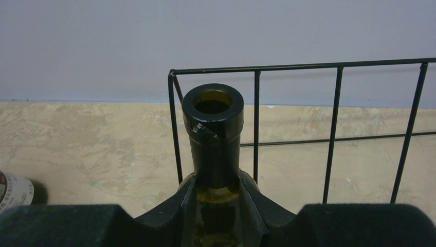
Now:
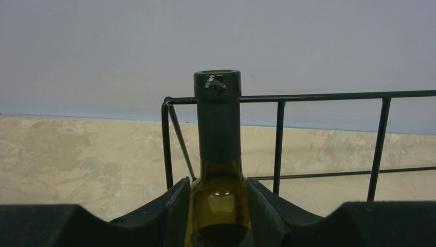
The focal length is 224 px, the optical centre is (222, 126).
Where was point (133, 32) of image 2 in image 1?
[141, 24]
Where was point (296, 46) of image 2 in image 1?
[278, 31]
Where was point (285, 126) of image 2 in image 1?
[276, 103]
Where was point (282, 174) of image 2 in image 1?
[273, 142]
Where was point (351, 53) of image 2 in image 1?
[325, 36]
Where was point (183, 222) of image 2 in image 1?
on the gripper
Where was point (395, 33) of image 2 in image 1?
[360, 17]
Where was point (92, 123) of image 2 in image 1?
[107, 106]
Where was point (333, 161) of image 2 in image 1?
[318, 133]
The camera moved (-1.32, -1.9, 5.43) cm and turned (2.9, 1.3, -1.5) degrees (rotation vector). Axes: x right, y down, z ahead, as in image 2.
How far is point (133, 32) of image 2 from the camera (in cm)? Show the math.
In image 1: (141, 24)
Lens distortion: small
Corrected for the turn = (141, 24) rotated by (-2.9, -1.3, 1.5) degrees = (140, 35)
Shift in x = 140 - 133 = 7 px, too small to triangulate
Estimated depth ≈ 24.9 cm
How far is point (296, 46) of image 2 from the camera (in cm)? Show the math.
In image 1: (278, 31)
Lens distortion: small
Corrected for the turn = (278, 31) rotated by (-2.9, -1.3, 1.5) degrees = (274, 46)
Shift in x = 274 - 296 = -22 px
Pixels from centre = 274 - 222 = 52 px
Depth = (focal length × move right - pixels from centre × move ahead) / shift = (224 × (-1.32) - 52 × 5.43) / (-22) = (-295.68 - 282.36) / (-22) = -578.04 / (-22) = 26.3 cm
